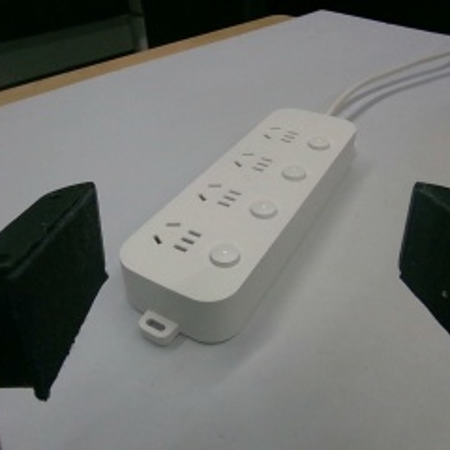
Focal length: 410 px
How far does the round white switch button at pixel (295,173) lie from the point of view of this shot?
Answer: I'd say 25.6 cm.
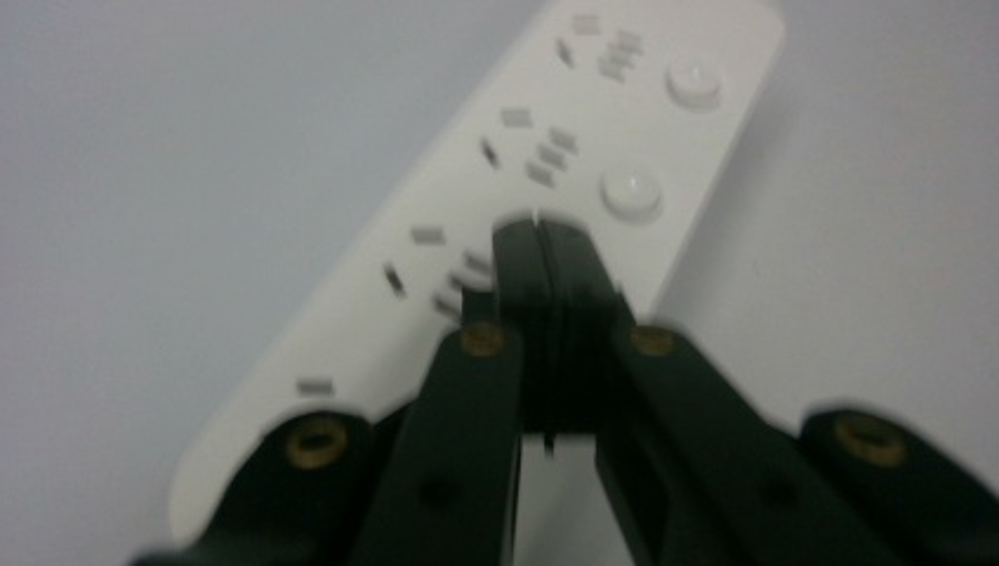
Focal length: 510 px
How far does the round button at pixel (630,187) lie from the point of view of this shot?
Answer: I'd say 12.7 cm.
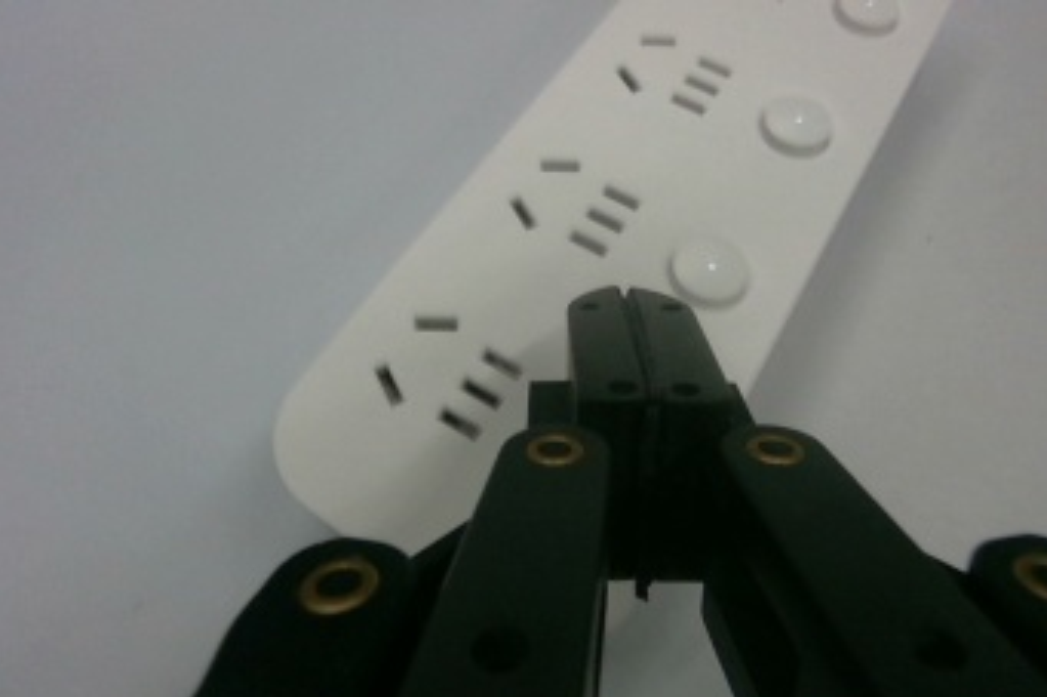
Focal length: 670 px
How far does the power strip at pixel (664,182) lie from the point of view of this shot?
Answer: I'd say 13.6 cm.
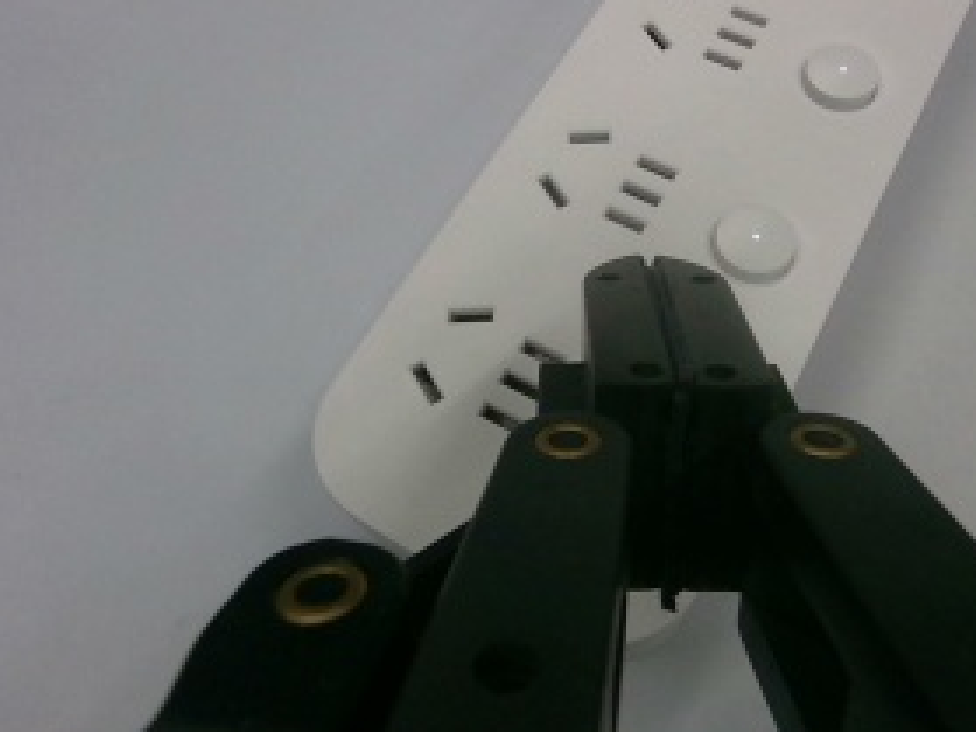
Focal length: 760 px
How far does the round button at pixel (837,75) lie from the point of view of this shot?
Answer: I'd say 14.9 cm.
